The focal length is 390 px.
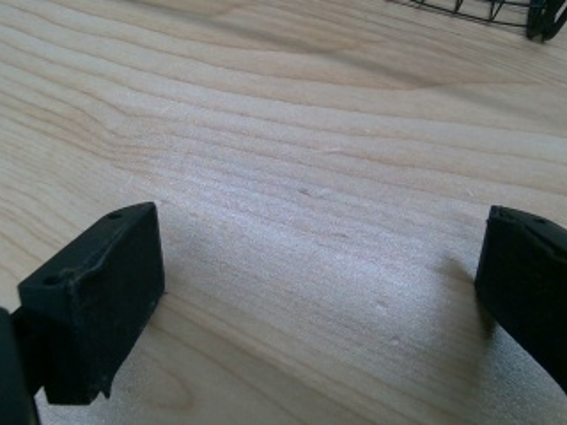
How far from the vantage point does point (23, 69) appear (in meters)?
0.136

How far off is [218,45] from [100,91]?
1.75 inches

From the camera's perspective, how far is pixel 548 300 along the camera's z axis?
68 millimetres

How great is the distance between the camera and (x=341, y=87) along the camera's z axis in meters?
0.131

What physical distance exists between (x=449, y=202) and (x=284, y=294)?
2.15 inches

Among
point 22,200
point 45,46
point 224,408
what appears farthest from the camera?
point 45,46

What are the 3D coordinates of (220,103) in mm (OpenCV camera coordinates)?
(-21, -36, 128)

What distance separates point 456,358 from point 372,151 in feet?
0.204

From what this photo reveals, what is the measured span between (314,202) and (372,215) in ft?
0.056

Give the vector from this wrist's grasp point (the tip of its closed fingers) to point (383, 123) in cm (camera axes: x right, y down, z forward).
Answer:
(2.2, -3.5, 1.2)

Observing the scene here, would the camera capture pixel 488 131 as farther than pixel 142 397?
Yes

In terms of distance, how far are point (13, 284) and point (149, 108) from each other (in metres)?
0.065

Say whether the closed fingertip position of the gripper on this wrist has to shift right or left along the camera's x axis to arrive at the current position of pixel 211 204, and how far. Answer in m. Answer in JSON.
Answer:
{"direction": "left", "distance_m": 0.031}

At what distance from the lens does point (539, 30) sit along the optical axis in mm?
139

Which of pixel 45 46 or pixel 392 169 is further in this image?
pixel 45 46

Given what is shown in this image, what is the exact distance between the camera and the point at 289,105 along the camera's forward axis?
127 millimetres

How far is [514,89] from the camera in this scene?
0.130m

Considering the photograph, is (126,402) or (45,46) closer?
(126,402)

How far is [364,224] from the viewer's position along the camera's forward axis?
0.354ft

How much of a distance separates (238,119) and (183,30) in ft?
0.159

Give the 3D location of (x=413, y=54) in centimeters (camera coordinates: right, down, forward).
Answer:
(4.7, -5.7, 13.8)

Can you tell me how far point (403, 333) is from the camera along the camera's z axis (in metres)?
0.094

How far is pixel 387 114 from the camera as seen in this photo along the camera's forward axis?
0.125 m

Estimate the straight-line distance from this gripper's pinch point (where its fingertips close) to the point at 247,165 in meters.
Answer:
0.030

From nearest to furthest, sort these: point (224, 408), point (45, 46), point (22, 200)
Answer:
1. point (224, 408)
2. point (22, 200)
3. point (45, 46)

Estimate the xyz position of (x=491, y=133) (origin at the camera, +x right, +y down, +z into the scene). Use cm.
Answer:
(6.7, -2.5, 12.2)

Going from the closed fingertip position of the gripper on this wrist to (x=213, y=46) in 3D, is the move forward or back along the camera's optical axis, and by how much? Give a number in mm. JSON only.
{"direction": "forward", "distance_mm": 28}
